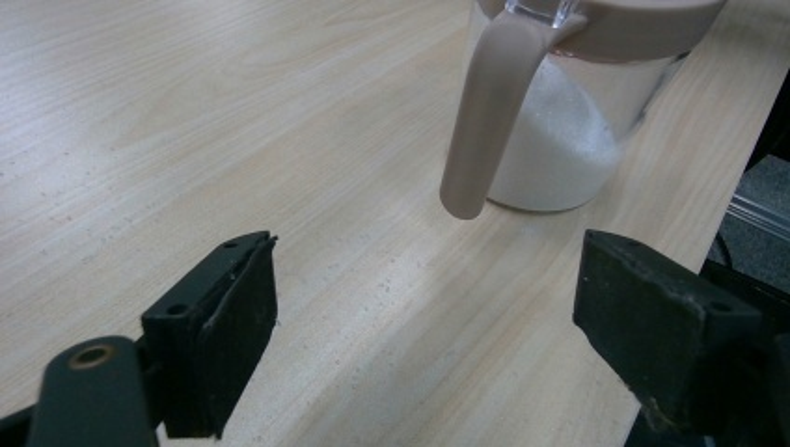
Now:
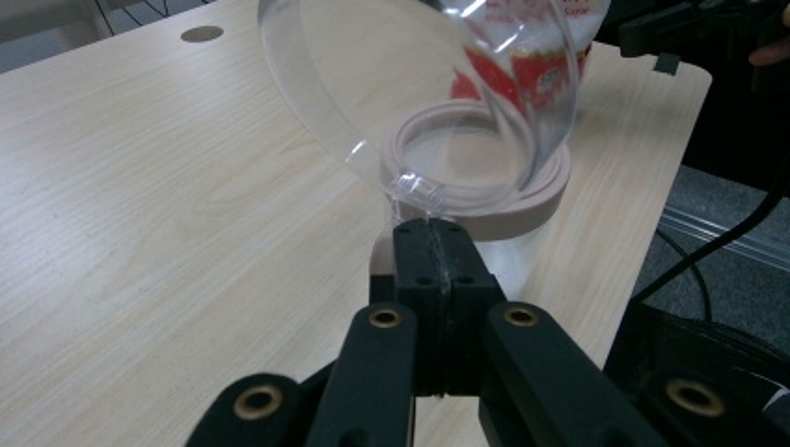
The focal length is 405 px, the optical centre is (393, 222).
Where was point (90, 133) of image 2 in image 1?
out of view
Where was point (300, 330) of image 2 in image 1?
[347, 197]
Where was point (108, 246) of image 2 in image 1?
[127, 97]
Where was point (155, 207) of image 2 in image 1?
[180, 64]
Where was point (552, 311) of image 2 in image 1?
[641, 205]
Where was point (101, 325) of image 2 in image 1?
[117, 171]
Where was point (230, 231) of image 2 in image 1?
[265, 94]
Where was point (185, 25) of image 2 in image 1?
out of view
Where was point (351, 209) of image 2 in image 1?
[404, 85]
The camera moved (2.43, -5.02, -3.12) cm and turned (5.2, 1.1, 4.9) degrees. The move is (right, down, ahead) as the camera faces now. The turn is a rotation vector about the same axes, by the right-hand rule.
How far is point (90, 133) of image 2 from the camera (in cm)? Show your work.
Match in image 1: out of view, so can't triangulate
Estimated depth ≈ 33.1 cm
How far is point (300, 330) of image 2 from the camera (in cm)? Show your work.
Match in image 1: (347, 197)
Lens distortion: small
Without the rotation = (347, 197) rotated by (-5.2, -1.1, -4.9) degrees = (339, 238)
Disparity in y = 238 - 330 = -92 px
Pixels from centre = 238 - 222 = 16 px
Depth = (focal length · move down - pixels from centre · move ahead) / disparity = (405 · (-5.02) - 16 · (-3.12)) / (-92) = (-2033.1 - (-49.92)) / (-92) = -1983.18 / (-92) = 21.6 cm
